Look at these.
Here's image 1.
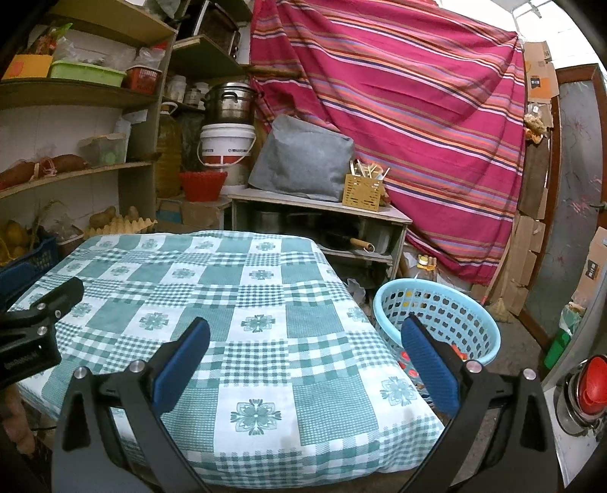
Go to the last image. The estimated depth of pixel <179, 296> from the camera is 35.1 cm.
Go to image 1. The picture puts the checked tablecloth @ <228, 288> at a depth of 39.7 cm.
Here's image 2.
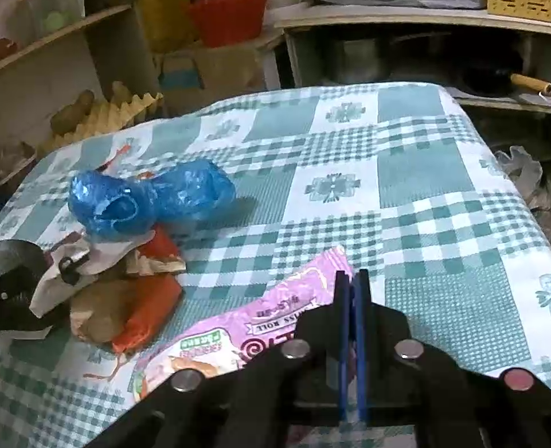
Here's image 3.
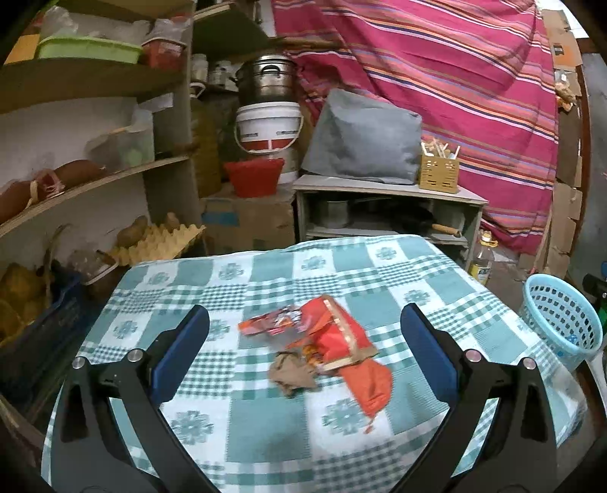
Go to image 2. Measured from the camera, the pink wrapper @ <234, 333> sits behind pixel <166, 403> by 6.3 cm.
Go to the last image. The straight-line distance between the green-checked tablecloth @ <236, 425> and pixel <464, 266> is 101.2 cm.
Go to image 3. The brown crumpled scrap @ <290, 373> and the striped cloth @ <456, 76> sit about 140.1 cm from each other.
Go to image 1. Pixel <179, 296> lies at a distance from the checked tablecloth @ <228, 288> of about 8.9 cm.
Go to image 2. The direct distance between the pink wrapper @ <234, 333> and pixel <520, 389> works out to 9.9 cm.
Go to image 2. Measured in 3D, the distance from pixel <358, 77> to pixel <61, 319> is 83.1 cm.
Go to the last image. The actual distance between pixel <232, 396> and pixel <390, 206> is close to 101.3 cm.
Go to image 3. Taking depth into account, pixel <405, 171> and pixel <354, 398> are 81.9 cm apart.
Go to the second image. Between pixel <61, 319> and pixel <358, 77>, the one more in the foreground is pixel <61, 319>.
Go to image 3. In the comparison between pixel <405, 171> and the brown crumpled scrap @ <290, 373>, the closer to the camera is the brown crumpled scrap @ <290, 373>.
